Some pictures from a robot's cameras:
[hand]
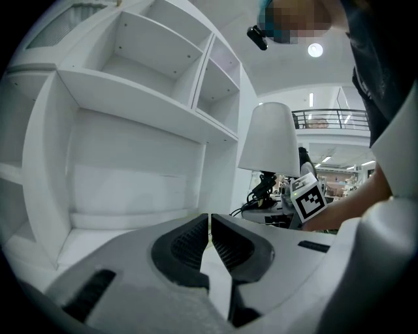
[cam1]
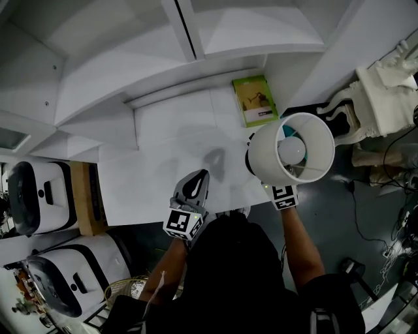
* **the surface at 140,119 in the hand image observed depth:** 319 mm
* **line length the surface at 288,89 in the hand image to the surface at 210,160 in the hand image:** 5449 mm
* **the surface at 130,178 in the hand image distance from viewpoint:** 357 mm
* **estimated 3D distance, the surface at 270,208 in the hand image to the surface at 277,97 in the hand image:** 5595 mm
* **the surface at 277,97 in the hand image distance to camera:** 3490 mm
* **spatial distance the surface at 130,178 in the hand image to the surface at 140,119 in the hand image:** 254 mm
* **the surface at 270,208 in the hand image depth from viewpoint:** 199 mm
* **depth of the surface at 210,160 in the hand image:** 591 mm
